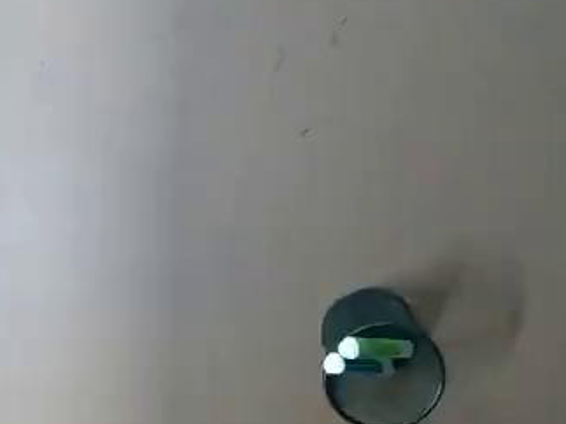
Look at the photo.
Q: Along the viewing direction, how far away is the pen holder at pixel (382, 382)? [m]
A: 0.580 m from the camera.
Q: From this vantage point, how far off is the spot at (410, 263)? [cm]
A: 58.9 cm.
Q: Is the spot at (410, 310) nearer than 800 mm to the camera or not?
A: Yes.
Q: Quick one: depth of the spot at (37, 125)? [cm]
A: The spot at (37, 125) sits about 56.7 cm away.
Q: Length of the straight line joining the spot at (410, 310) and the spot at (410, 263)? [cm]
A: approx 4.0 cm
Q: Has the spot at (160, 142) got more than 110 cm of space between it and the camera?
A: No.
